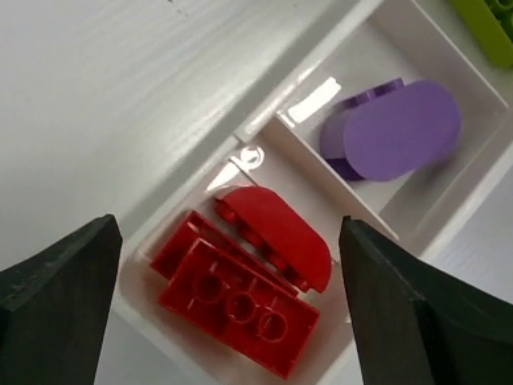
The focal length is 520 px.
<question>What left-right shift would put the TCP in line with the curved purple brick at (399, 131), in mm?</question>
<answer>77 mm to the right, roughly.</answer>
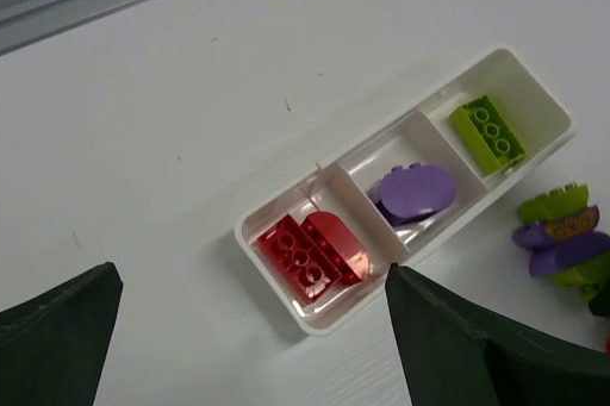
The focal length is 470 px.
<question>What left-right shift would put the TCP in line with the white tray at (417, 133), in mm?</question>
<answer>132 mm to the right, roughly.</answer>
